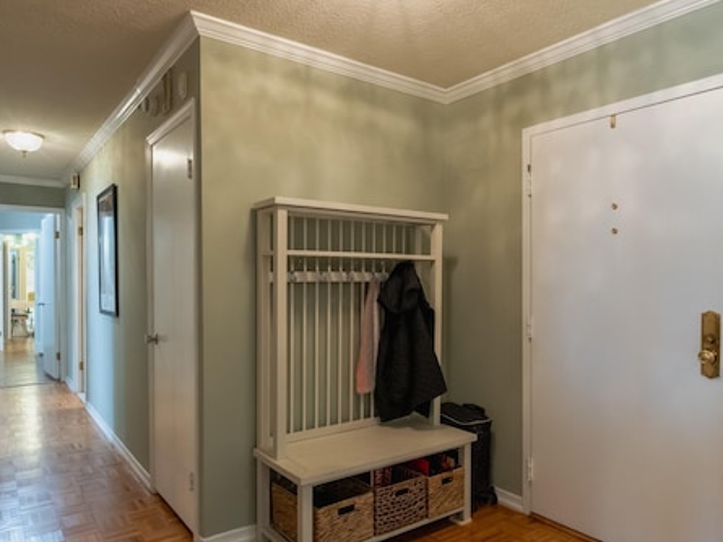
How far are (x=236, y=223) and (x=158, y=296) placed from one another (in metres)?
0.83

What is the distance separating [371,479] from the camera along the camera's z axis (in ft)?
7.76

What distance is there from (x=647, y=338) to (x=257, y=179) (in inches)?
73.2

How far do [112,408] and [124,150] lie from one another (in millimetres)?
1875

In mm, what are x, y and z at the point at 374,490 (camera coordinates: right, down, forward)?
(58, 978, 2346)

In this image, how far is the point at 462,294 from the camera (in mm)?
3081

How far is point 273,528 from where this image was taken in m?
2.36

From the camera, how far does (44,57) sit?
2.74 metres

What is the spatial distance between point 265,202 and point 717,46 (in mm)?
1876

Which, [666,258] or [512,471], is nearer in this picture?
[666,258]

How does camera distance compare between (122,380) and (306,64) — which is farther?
(122,380)

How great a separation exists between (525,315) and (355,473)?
117 centimetres

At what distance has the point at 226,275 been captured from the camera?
2.43 metres

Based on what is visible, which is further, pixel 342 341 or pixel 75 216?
pixel 75 216

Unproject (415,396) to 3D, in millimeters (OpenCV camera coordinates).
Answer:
(266, 626, 2632)

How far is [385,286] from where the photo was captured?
268 cm

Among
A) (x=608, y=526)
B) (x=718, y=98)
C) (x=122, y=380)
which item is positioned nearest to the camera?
(x=718, y=98)

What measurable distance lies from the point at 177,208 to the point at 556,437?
217 centimetres

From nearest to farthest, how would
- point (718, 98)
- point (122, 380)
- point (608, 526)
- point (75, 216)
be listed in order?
point (718, 98), point (608, 526), point (122, 380), point (75, 216)

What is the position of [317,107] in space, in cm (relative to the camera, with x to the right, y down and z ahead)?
(-22, -83, 272)

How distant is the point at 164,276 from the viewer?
112 inches

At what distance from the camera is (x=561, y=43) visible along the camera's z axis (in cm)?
253

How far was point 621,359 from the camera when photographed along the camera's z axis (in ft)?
7.60
